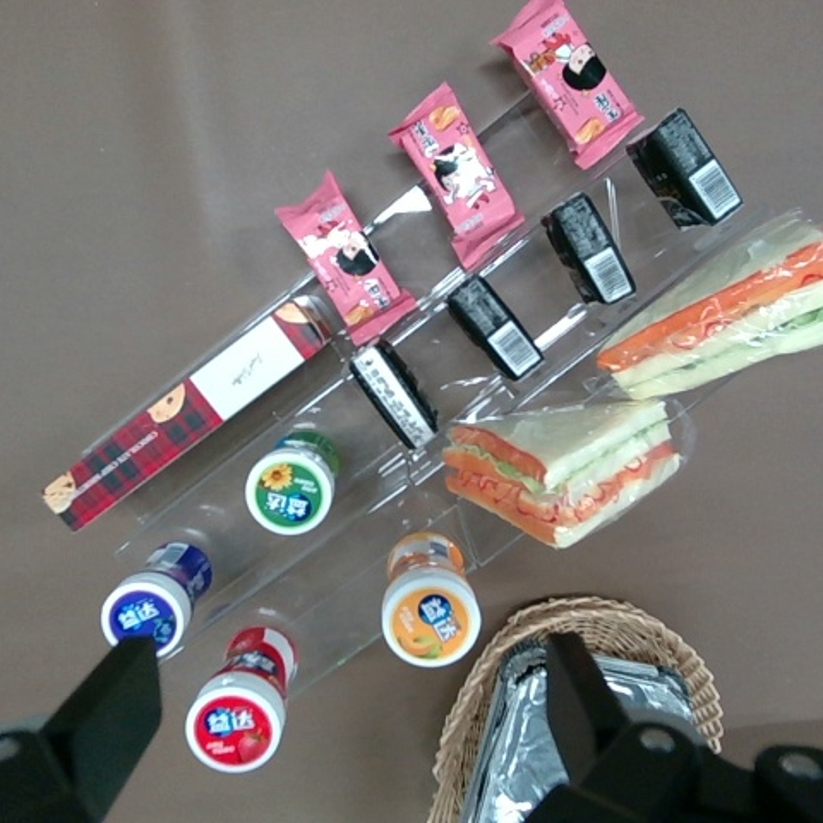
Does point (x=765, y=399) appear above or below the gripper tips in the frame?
above
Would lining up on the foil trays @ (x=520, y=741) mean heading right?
yes
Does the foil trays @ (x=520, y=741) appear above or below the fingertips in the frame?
below
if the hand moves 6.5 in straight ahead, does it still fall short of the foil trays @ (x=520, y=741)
yes
